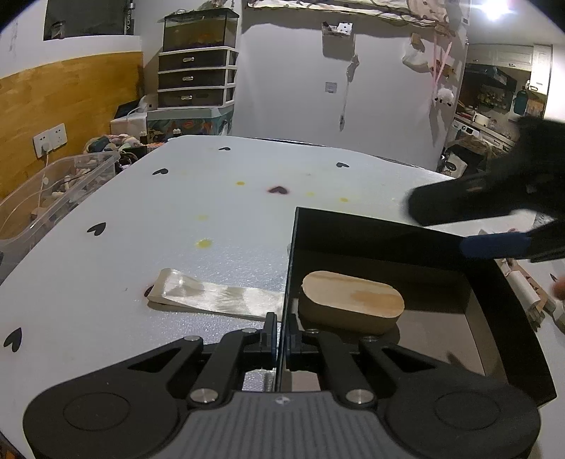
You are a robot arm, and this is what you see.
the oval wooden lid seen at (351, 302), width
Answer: I'd put it at 4.7 cm.
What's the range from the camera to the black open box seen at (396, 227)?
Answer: That's 22.2 cm.
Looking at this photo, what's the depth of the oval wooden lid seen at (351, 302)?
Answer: 20.2 cm or so.
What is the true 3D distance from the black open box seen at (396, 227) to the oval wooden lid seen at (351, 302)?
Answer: About 8.1 cm, straight-line.
